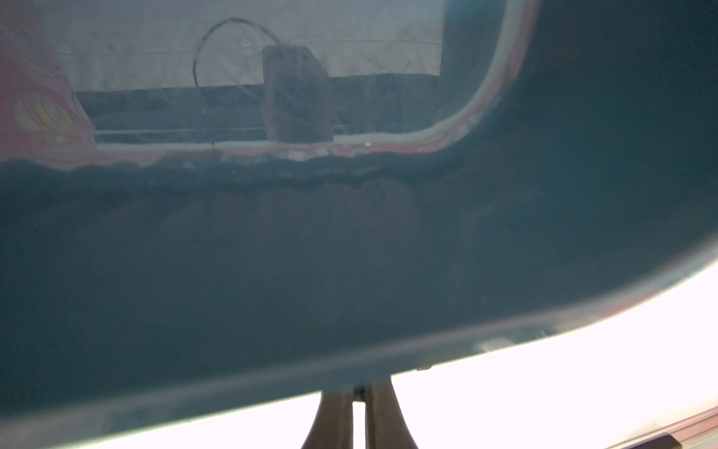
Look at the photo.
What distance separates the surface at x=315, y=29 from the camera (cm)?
The depth is 7.1 cm.

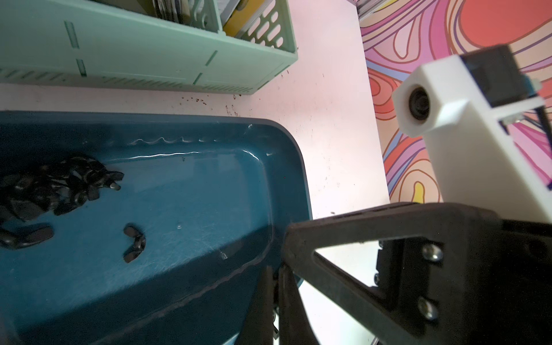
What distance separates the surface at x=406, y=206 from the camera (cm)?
The depth is 9.1 cm.

